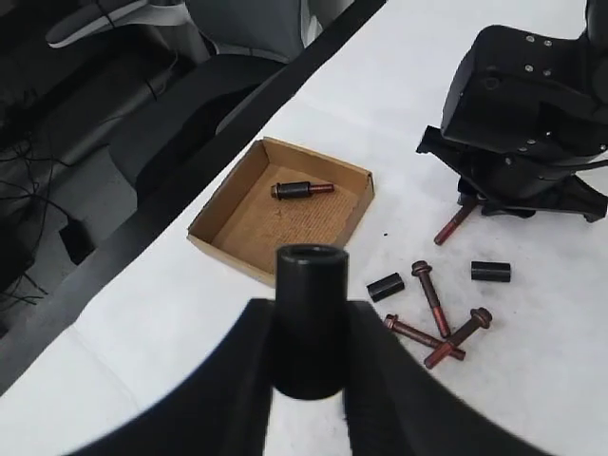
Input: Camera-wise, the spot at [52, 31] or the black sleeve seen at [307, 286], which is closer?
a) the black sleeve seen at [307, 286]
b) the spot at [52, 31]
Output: a
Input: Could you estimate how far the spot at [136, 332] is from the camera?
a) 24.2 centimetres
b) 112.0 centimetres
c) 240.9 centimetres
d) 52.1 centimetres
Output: d
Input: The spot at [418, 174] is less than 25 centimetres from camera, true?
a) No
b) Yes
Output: a
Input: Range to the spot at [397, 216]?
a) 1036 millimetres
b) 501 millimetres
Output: b
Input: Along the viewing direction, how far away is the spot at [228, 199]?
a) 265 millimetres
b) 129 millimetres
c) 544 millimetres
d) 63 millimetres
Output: c
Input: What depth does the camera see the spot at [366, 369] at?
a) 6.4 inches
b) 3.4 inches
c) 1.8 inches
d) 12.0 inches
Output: b
